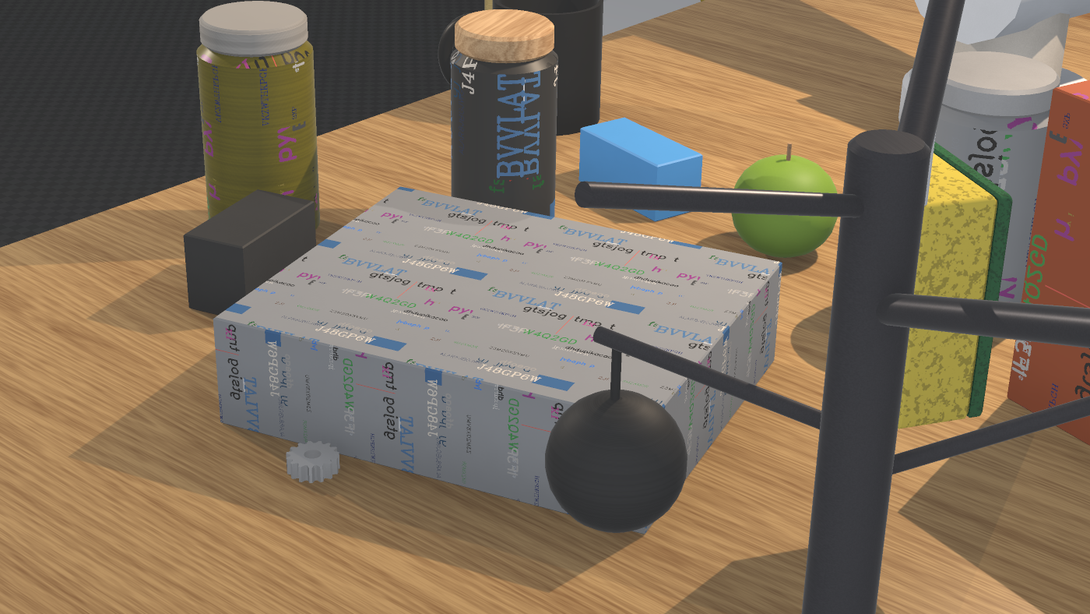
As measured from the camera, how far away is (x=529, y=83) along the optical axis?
1.000 metres

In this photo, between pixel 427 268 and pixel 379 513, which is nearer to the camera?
pixel 379 513

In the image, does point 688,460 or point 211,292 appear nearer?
point 688,460

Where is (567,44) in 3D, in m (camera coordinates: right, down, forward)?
(0.015, -0.173, 1.184)

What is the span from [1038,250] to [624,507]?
0.331 m

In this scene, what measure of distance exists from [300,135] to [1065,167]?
0.421 meters

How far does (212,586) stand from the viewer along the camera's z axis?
0.739 metres

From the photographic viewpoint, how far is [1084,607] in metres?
0.737

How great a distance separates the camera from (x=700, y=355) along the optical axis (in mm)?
808

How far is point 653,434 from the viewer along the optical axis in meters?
0.614

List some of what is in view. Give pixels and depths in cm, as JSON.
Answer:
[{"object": "gear", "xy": [312, 461], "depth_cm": 81.3}, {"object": "jar", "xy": [504, 110], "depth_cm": 100.3}]

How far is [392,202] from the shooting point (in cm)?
95.9

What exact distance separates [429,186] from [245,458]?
337mm

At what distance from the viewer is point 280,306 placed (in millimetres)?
845

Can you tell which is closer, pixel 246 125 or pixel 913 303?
pixel 913 303

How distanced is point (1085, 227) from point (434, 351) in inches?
11.93

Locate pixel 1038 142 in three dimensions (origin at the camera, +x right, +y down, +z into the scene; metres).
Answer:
(0.250, -0.083, 0.911)

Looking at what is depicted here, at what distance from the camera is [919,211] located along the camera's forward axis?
0.525 metres
